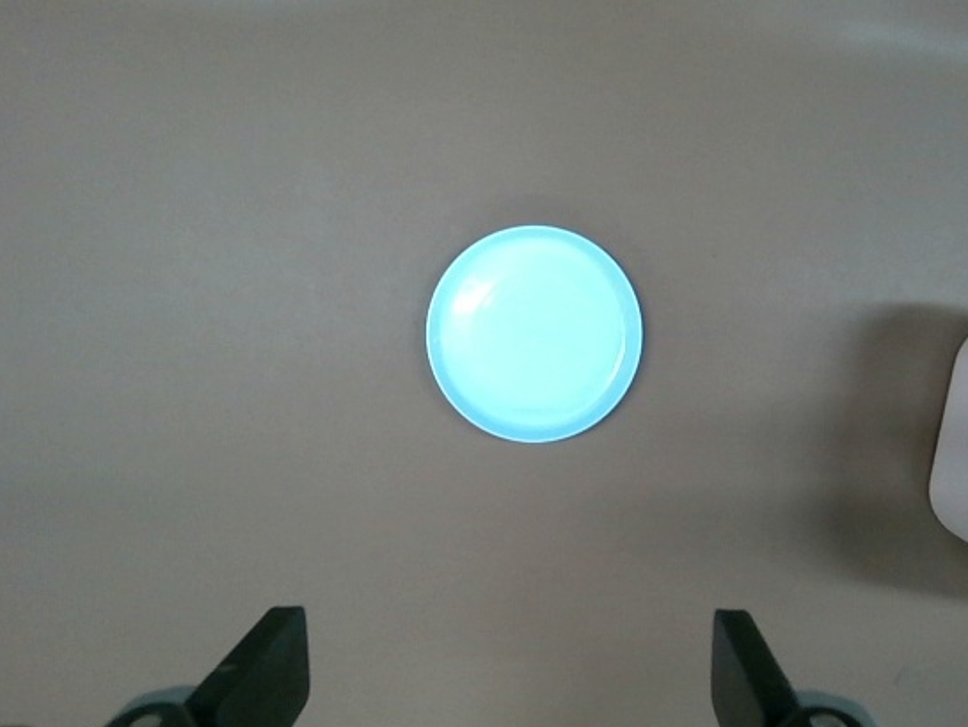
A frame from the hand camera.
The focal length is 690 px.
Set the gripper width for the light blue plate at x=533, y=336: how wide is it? Roughly 18.6 centimetres.
